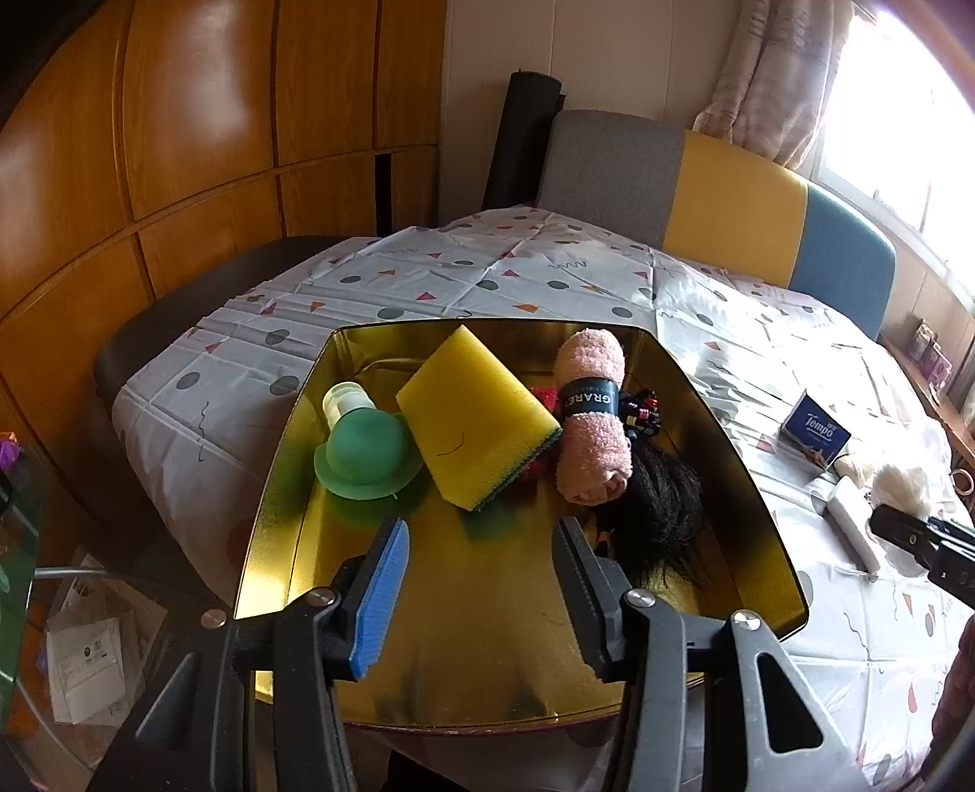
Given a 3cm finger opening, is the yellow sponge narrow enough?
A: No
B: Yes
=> A
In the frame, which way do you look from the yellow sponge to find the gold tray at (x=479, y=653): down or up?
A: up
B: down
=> B
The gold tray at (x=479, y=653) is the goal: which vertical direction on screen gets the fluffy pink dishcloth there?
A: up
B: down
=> B
